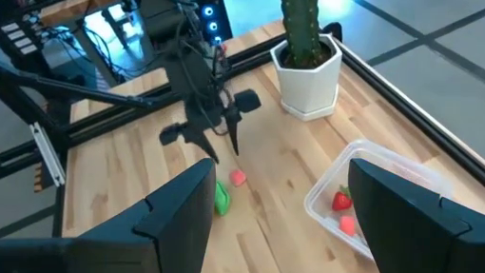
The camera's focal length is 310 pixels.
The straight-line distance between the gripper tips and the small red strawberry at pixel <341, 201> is 44cm.
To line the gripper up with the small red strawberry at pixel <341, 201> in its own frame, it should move 12cm right and 25cm down.
